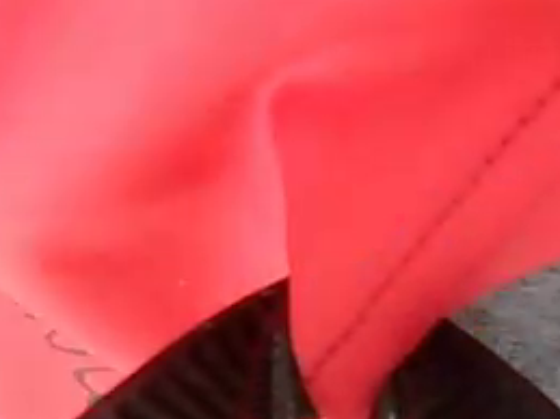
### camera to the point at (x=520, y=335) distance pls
The point at (x=520, y=335) sits about 17.0cm away.

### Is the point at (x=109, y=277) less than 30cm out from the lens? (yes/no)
yes

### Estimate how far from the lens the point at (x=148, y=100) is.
13.6cm or so.

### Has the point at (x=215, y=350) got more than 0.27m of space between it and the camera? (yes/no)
no

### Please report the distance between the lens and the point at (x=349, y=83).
Maybe 12.9cm.

